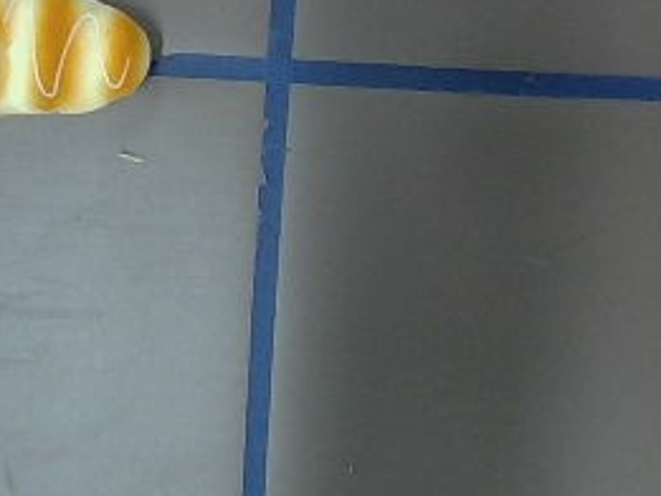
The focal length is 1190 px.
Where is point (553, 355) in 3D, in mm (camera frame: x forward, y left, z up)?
(508, -95, -46)

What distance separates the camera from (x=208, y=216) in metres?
0.492

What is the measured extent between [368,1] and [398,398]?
0.549ft

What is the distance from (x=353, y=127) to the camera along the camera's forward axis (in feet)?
1.598

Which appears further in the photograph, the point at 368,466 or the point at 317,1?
the point at 368,466

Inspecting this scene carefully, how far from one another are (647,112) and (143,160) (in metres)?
0.207

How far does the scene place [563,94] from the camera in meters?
0.487

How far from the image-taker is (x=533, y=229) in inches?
19.57

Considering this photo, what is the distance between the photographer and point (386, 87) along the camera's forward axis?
0.484m

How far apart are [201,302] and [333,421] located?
77mm

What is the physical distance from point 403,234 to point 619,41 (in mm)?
116

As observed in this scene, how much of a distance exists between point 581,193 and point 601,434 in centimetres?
10.6

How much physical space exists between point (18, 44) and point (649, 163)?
257 mm

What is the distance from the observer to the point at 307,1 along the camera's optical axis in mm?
477

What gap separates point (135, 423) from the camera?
1.667 feet

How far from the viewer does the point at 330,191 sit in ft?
1.614

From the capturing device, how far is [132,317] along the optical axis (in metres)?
0.500

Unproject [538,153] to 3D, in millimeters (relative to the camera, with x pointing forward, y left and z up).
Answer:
(491, -85, 39)

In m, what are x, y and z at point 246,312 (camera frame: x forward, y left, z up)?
(0.500, 0.035, -0.027)
